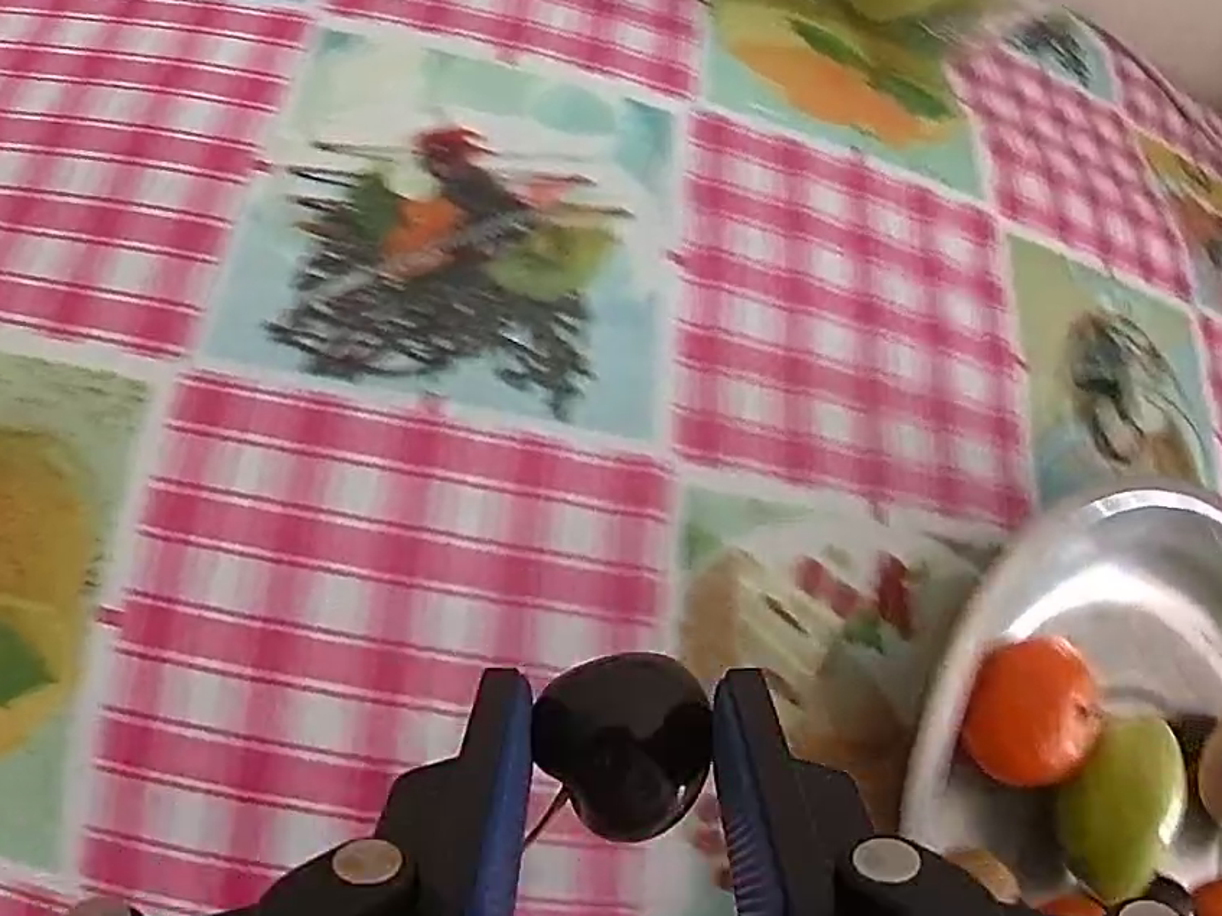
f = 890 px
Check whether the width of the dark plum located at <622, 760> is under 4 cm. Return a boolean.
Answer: true
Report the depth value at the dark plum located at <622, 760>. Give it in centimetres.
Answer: 11.6 cm
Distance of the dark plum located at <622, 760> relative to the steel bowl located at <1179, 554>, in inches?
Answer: 9.2 in
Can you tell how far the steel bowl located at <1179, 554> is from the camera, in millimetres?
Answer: 253 mm
